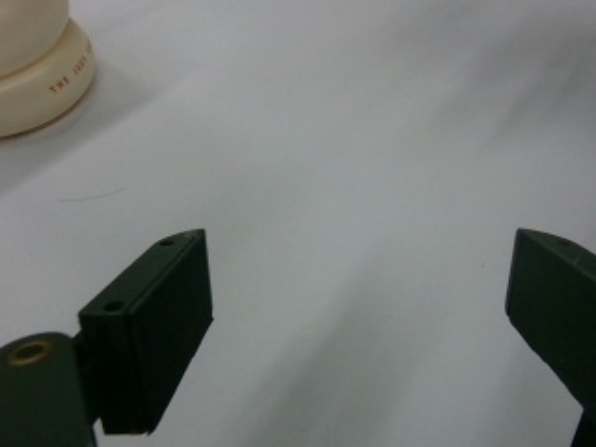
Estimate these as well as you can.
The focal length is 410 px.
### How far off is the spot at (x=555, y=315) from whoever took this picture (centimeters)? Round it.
The depth is 8 cm.

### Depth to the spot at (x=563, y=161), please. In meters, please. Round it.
0.22 m or so.

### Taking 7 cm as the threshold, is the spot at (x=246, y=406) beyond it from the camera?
yes

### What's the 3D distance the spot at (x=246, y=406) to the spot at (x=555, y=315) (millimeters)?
It comes to 108 mm.

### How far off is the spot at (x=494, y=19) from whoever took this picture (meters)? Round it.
Estimated at 0.31 m.

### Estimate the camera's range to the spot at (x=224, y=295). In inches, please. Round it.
The depth is 7 in.

